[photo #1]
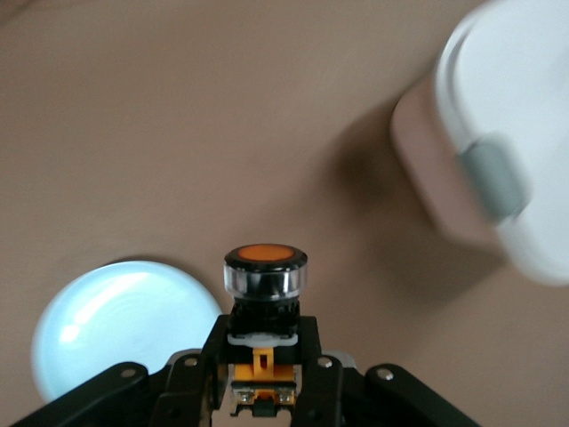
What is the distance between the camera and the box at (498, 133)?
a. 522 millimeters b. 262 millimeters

b.

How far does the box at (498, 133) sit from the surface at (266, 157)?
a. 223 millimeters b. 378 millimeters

a.

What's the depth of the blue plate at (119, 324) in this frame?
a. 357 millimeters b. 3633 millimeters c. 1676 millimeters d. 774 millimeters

a.

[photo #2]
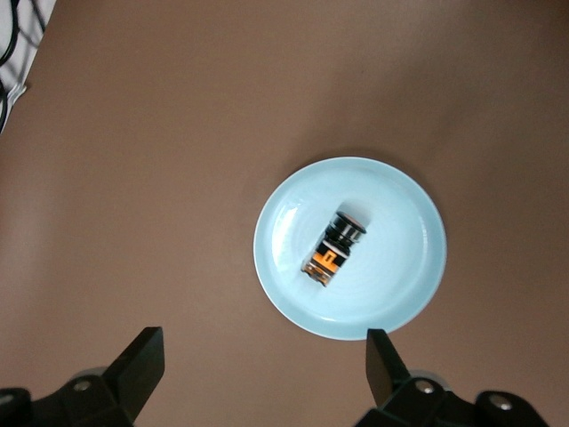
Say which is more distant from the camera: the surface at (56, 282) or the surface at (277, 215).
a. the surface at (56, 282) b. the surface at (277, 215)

a.

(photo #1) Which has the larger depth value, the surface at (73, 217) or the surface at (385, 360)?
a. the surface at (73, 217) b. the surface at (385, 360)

b.

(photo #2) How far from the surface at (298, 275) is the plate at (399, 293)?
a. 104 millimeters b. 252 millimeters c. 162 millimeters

a.

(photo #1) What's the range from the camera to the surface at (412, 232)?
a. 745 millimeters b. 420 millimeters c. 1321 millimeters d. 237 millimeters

b.

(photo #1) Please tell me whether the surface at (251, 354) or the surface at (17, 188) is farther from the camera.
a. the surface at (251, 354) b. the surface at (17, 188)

b.

